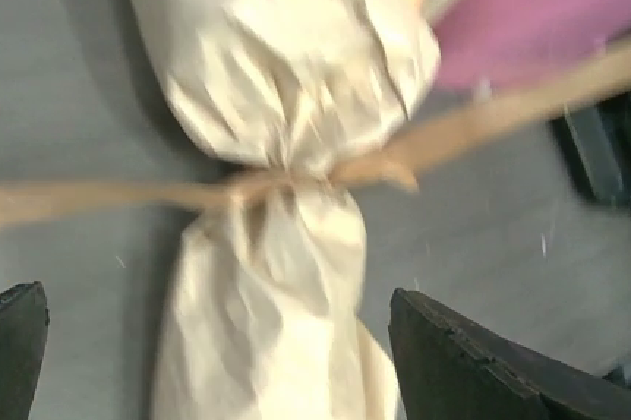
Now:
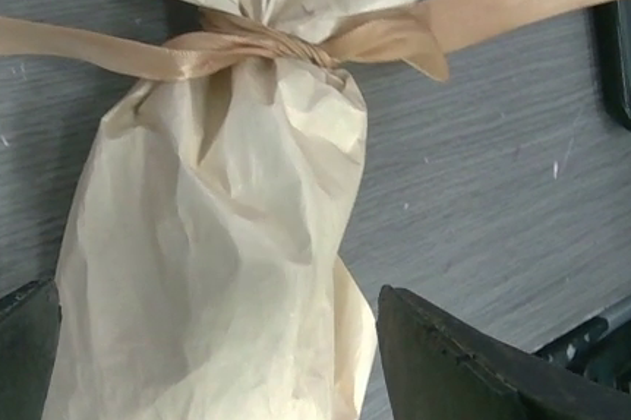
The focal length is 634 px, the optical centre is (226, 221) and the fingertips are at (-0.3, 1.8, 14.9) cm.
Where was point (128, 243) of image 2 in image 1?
[208, 319]
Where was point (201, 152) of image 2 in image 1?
[250, 253]
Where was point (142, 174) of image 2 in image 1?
[214, 274]
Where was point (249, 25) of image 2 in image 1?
[275, 169]
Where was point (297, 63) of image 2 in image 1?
[309, 190]
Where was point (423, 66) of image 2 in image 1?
[397, 183]
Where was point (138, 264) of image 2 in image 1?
[216, 332]
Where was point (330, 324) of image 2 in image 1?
[357, 368]
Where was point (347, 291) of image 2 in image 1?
[369, 346]
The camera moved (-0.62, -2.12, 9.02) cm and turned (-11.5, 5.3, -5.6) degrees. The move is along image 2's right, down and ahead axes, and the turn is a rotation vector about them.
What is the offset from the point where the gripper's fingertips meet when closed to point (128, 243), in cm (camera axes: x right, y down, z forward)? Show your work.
Match in image 1: (208, 319)
Lens distortion: small
Without the rotation = (208, 319) rotated by (11.5, -5.3, 5.6) degrees = (146, 186)
Disparity in y = 186 - 243 = -57 px
Pixels from centre = 186 - 221 = -35 px
Depth = (focal length * move down - pixels from centre * move ahead) / disparity = (634 * (-2.12) - (-35) * 9.02) / (-57) = (-1344.08 - (-315.7)) / (-57) = -1028.38 / (-57) = 18.0 cm
Right of the camera = (x - centre x) * depth / focal length = (128 - 226) * 18.0 / 634 = -2.8 cm
Down from the camera = (y - centre y) * depth / focal length = (243 - 221) * 18.0 / 634 = 0.6 cm
Offset = (right, down, depth) - fingertips = (-2.8, 0.6, 18.0) - (-0.3, 1.8, 14.9) = (-2.5, -1.2, 3.1) cm
Would closing now pinch that exact spot? no
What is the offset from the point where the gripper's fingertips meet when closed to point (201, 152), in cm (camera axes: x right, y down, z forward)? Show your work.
Match in image 1: (250, 253)
Lens distortion: small
Without the rotation = (250, 253) rotated by (11.5, -5.3, 5.6) degrees = (194, 124)
Disparity in y = 124 - 152 = -28 px
Pixels from centre = 124 - 221 = -97 px
Depth = (focal length * move down - pixels from centre * move ahead) / disparity = (634 * (-2.12) - (-97) * 9.02) / (-28) = (-1344.08 - (-874.94)) / (-28) = -469.14 / (-28) = 16.8 cm
Right of the camera = (x - centre x) * depth / focal length = (201 - 226) * 16.8 / 634 = -0.7 cm
Down from the camera = (y - centre y) * depth / focal length = (152 - 221) * 16.8 / 634 = -1.8 cm
Offset = (right, down, depth) - fingertips = (-0.7, -1.8, 16.8) - (-0.3, 1.8, 14.9) = (-0.4, -3.6, 1.9) cm
Would closing now pinch that exact spot? no
